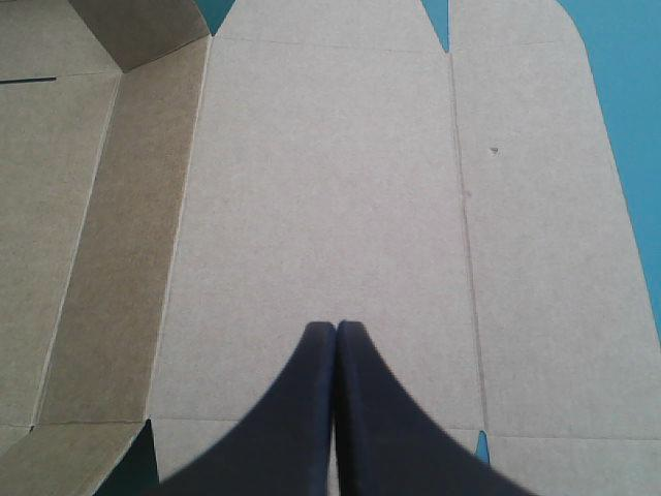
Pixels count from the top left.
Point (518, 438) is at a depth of 28 cm.
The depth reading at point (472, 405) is 29 cm.
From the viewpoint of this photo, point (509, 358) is 30 cm away.
